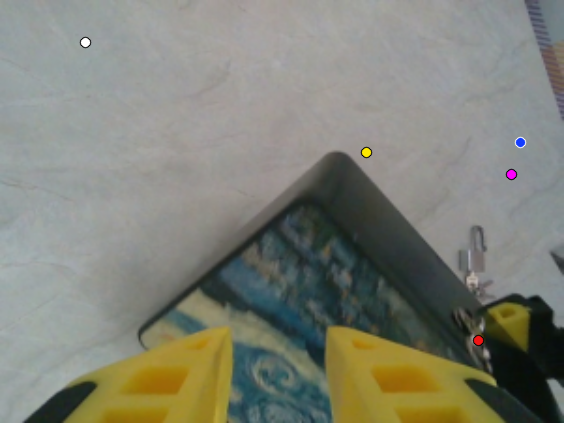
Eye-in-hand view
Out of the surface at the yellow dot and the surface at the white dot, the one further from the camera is the surface at the yellow dot.
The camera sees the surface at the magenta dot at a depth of fifty-one centimetres.
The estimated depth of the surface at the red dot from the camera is nineteen centimetres.
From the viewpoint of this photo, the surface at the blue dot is fifty-three centimetres away.
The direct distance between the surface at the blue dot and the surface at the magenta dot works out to six centimetres.
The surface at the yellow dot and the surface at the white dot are thirty-one centimetres apart.
